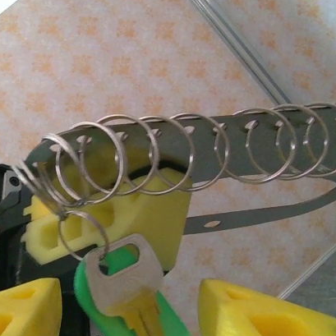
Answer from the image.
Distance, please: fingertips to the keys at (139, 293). 0.1 in
